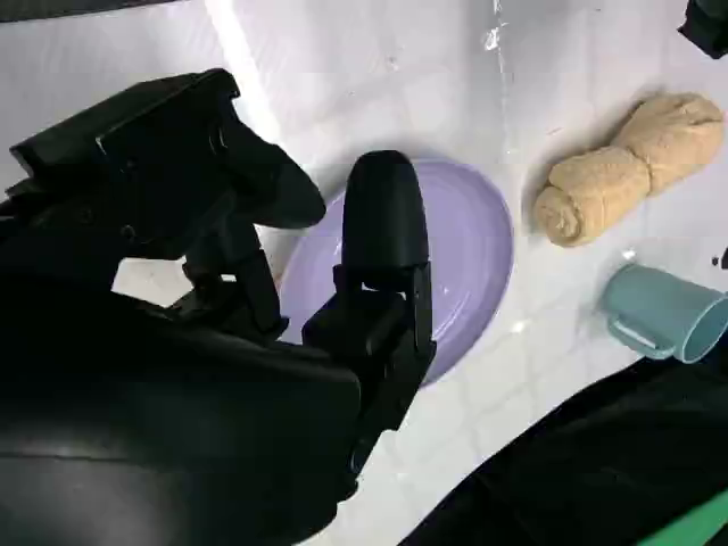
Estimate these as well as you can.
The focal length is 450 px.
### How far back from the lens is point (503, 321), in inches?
17.1 in

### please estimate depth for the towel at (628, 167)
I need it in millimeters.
354 mm

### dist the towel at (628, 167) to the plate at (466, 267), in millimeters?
150 mm

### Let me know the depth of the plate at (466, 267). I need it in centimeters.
37.1 cm

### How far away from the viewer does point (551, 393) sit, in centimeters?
52.8 cm

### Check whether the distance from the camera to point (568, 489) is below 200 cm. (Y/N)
Y

